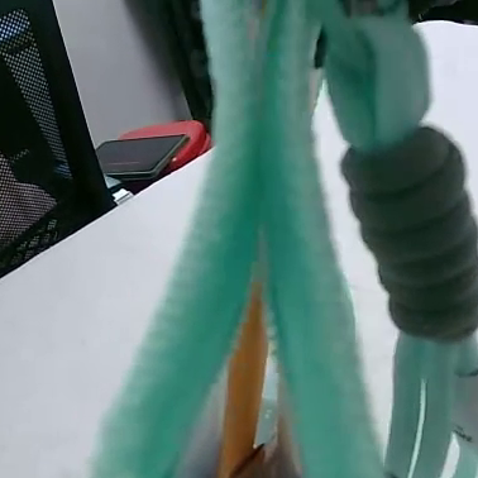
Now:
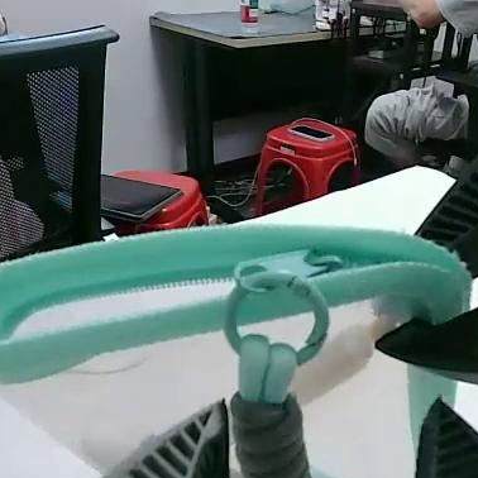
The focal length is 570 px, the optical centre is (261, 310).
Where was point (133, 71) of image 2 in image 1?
[112, 30]
